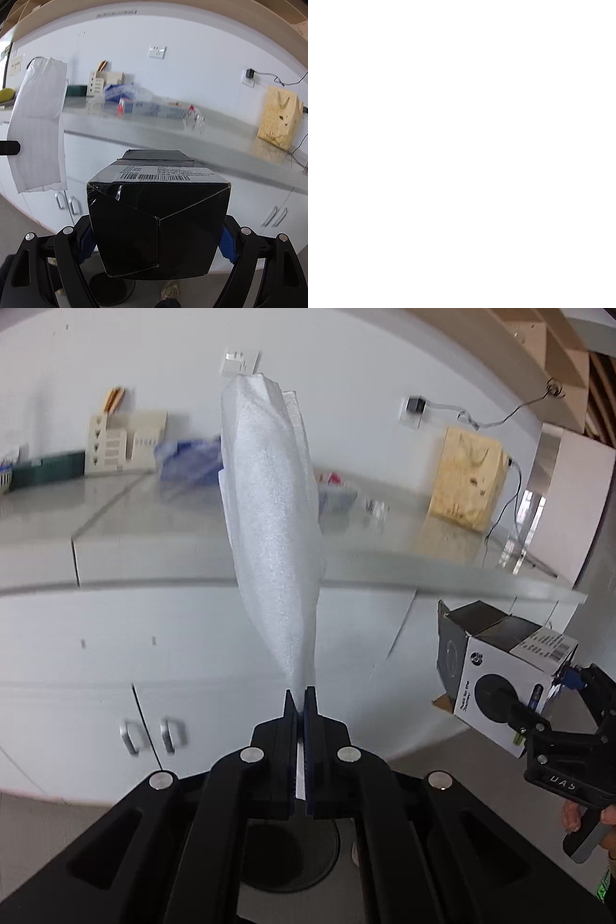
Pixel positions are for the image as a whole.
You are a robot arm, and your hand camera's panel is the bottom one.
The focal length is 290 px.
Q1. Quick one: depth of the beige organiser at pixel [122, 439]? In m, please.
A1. 0.529 metres, roughly.

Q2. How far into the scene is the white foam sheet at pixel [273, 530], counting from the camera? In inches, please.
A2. Approximately 4.1 inches.

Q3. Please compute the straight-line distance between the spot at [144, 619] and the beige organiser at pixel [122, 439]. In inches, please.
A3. Looks like 22.5 inches.

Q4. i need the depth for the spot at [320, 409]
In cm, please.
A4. Close to 73.3 centimetres.

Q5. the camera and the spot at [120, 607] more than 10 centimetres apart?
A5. Yes

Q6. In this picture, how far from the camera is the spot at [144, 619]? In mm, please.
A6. It's 305 millimetres away.

